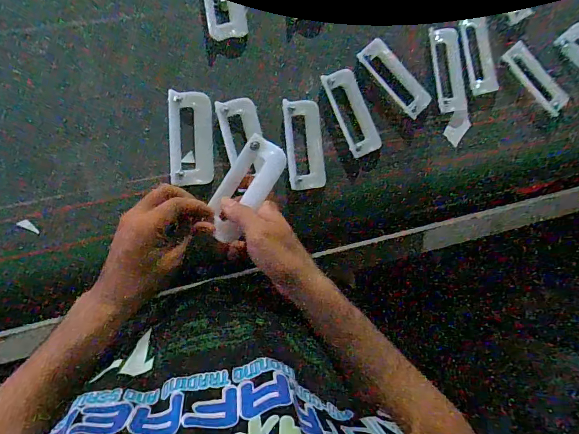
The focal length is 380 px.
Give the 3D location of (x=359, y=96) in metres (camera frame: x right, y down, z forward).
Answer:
(0.097, -0.170, 0.532)

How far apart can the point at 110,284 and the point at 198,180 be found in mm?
181

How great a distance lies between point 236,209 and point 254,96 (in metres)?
0.20

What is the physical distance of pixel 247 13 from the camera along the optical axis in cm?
51.3

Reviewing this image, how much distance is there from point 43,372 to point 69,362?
2.6 cm

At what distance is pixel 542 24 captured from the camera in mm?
582

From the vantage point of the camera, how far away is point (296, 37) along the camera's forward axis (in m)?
0.53

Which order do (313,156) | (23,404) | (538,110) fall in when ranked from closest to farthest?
(23,404) < (313,156) < (538,110)

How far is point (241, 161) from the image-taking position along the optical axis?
16.87 inches

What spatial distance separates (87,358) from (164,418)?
114mm

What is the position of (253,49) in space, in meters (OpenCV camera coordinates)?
(-0.051, -0.231, 0.517)

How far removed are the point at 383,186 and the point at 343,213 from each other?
72 millimetres

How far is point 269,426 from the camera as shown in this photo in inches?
9.96

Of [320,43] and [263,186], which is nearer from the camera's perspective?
[263,186]

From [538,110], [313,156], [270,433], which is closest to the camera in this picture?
[270,433]

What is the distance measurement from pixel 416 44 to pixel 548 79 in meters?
0.22

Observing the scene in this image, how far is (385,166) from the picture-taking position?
1.787 ft

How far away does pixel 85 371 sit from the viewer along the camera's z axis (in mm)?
330

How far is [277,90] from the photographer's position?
0.52 m

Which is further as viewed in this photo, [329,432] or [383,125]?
[383,125]

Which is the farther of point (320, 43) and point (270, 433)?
point (320, 43)

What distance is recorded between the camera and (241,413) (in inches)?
10.69

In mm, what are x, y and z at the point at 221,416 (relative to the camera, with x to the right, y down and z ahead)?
(-50, 146, 274)
